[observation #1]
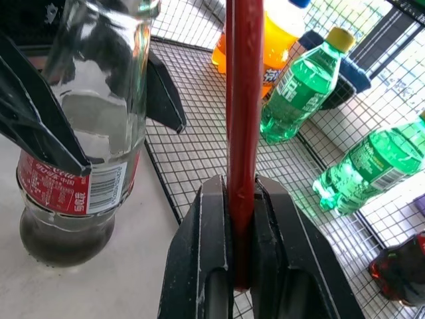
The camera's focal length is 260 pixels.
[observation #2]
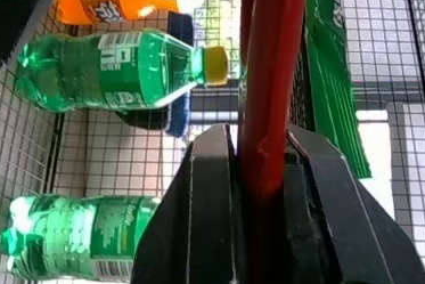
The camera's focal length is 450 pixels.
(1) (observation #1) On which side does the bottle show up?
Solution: right
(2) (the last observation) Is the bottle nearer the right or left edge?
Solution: left
